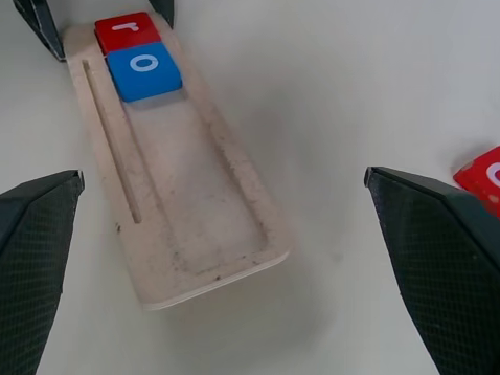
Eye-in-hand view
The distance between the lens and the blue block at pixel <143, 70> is 22 cm.
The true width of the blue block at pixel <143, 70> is 3 cm.
